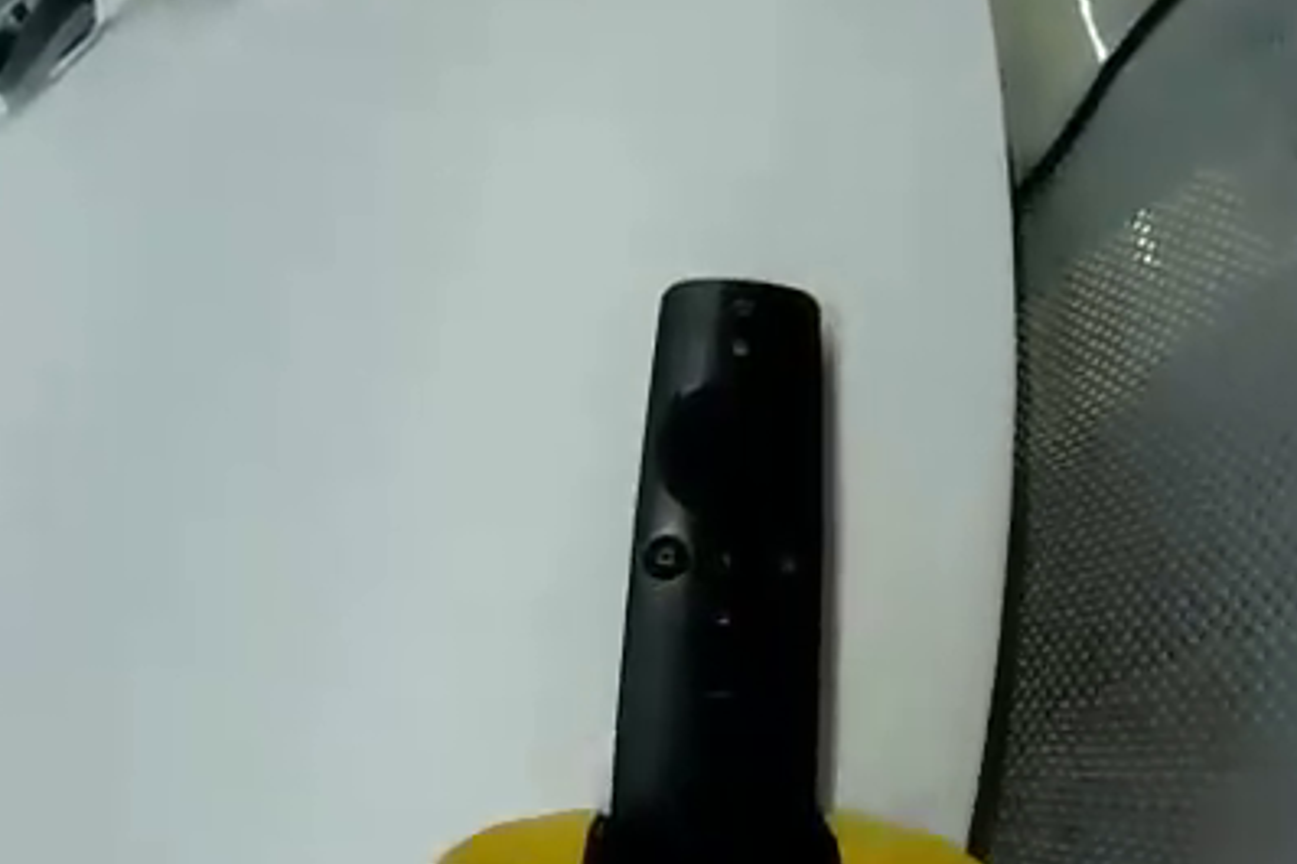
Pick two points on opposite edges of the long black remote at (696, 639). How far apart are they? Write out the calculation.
Physical span ≈ 3.4 cm
Edge pixels: (626, 632), (818, 653)
Apparent span = √((818 - 626)² + (653 - 632)²) = 193 px
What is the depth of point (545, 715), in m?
0.131
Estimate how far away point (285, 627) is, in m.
0.138
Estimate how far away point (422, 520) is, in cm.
14.9
